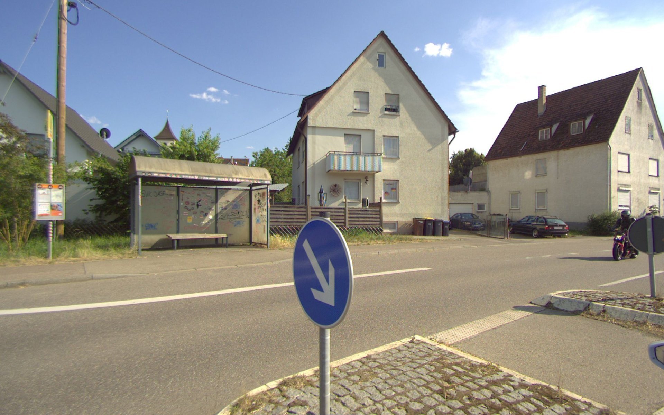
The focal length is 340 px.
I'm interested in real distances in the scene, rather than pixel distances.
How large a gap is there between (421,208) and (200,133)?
20.5 metres

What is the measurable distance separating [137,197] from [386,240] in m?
9.52

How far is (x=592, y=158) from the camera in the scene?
2577 centimetres

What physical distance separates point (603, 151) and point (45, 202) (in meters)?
32.0

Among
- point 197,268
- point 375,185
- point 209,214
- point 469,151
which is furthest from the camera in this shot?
point 469,151

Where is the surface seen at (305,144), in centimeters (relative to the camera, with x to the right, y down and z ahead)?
(-175, -383, 2053)

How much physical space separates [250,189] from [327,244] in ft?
11.4

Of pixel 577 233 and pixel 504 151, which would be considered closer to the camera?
pixel 577 233

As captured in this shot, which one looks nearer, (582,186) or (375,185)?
(375,185)

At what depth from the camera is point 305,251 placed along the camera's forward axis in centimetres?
1055

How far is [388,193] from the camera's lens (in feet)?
71.0

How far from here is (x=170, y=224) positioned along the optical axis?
1096 cm

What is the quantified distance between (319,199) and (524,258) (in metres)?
9.94

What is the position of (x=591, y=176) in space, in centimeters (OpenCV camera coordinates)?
(1951, -244, 2581)

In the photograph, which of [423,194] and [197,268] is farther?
[423,194]

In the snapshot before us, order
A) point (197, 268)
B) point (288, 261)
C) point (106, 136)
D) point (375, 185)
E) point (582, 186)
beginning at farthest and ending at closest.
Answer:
1. point (106, 136)
2. point (582, 186)
3. point (375, 185)
4. point (288, 261)
5. point (197, 268)

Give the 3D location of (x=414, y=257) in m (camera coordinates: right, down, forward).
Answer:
(2.49, 1.40, 10.56)

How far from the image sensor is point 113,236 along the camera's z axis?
12.8m

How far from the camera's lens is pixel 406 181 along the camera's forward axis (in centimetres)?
2169

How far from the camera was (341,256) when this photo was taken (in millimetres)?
10378

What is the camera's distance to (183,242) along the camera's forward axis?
11.2 meters

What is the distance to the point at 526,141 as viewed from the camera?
30727 millimetres

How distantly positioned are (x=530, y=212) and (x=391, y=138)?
11.8m
